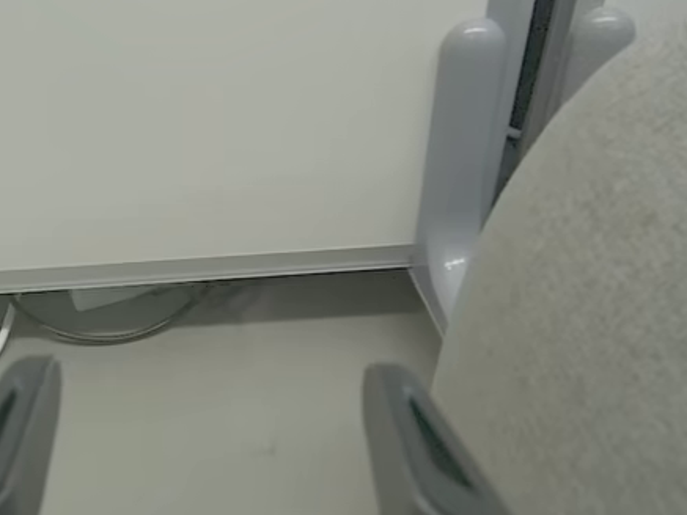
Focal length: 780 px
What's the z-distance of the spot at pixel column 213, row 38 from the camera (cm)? 47 centimetres.
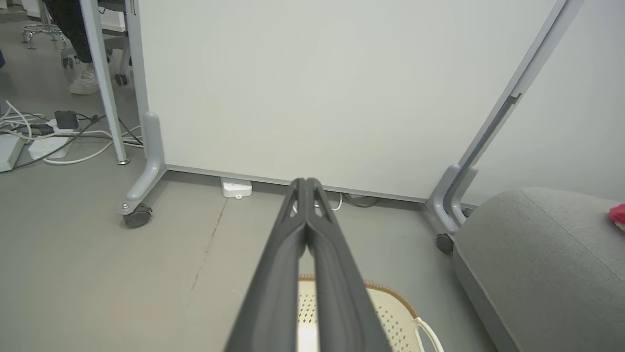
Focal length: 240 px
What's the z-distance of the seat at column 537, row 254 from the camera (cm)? 44 centimetres.
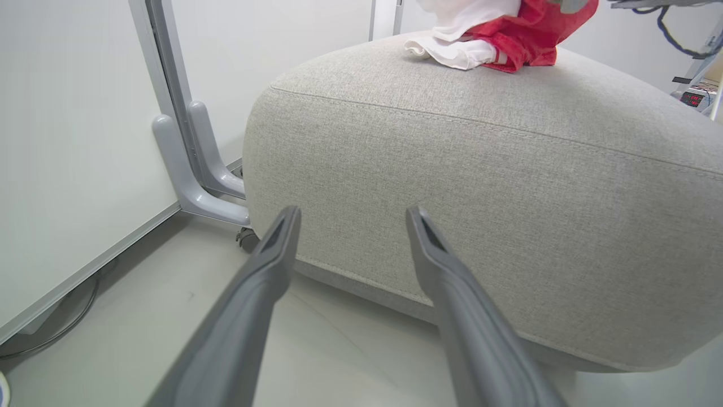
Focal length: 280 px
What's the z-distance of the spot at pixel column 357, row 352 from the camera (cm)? 40 centimetres.
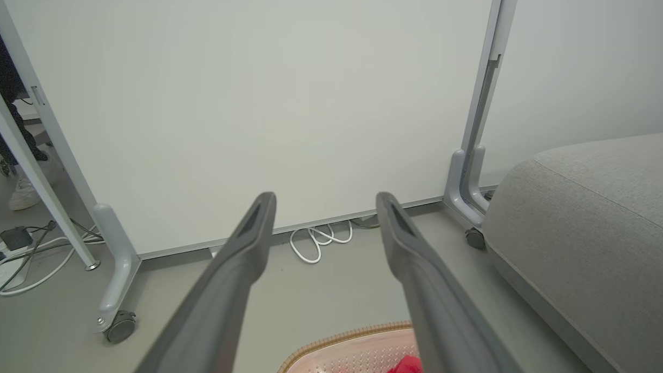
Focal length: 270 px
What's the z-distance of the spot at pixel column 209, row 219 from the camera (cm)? 69 centimetres.
